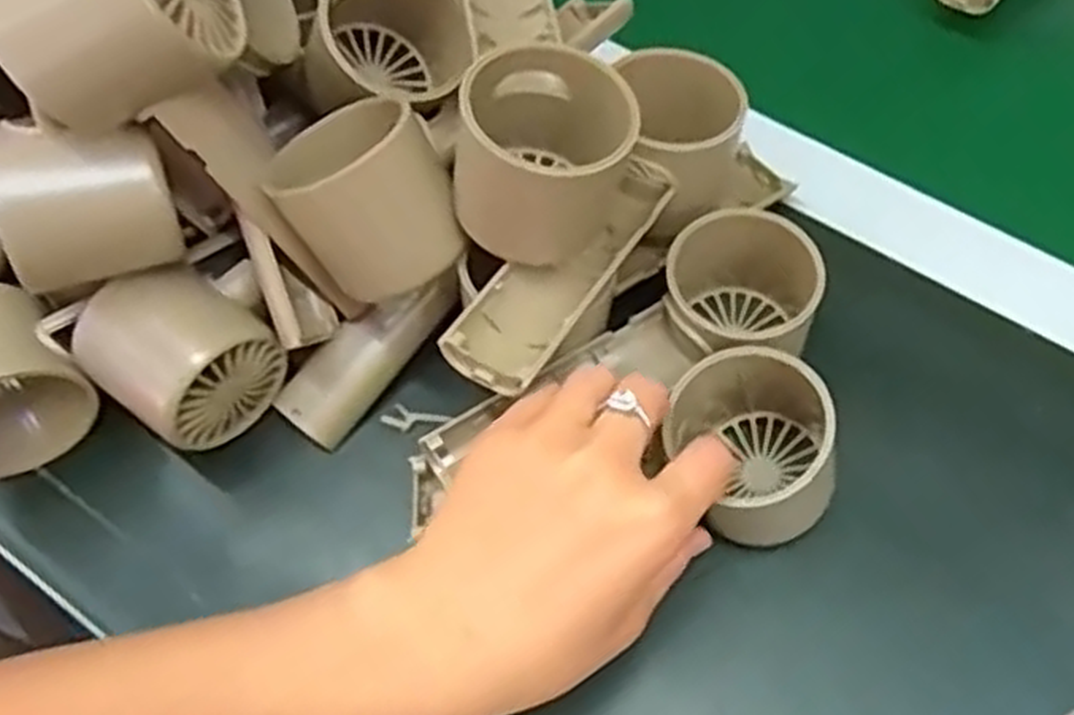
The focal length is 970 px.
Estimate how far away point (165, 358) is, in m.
0.34
